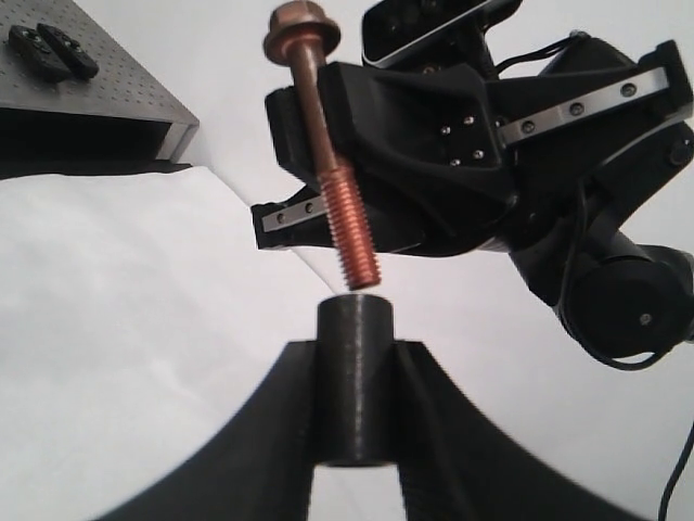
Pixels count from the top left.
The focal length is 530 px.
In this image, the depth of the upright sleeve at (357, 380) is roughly 0.104 m.
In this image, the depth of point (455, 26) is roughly 0.184 m.
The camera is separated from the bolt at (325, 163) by 0.127 m.
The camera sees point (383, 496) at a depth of 0.544 m.
